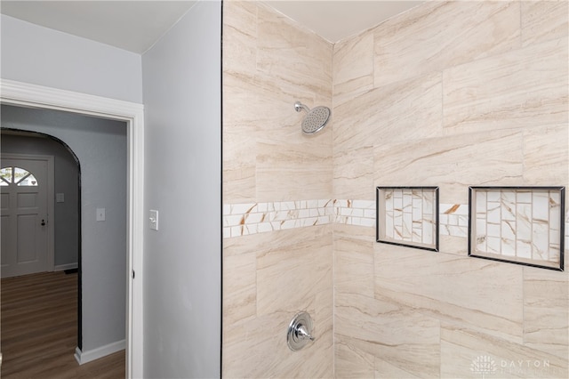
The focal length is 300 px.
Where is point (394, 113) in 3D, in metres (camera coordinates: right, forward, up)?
(0.54, 1.48, 0.37)

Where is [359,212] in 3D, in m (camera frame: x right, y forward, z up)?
(0.41, 1.64, -0.12)

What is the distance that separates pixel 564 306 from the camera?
1053 millimetres

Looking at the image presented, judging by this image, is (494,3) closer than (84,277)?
Yes

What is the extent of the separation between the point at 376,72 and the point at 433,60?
0.28 metres

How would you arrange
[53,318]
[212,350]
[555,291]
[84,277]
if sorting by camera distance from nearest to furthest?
[555,291] < [212,350] < [84,277] < [53,318]

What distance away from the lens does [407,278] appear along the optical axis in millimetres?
1454

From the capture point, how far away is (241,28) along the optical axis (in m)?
1.31

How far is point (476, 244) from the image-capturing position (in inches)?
50.1

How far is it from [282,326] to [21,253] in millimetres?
5365

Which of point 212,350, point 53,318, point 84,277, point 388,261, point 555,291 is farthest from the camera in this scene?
point 53,318

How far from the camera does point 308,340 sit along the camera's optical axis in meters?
1.63

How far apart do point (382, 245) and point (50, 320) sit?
3627mm

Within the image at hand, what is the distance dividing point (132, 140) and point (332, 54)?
4.25ft

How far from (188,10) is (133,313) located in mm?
1687

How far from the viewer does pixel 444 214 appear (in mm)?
1330

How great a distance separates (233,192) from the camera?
128 centimetres

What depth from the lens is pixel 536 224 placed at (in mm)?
1140

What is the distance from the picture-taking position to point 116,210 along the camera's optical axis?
270cm

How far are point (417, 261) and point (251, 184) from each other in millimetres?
860

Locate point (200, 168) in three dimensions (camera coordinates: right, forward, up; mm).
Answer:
(-376, 1351, 94)

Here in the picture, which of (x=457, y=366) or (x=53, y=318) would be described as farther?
(x=53, y=318)
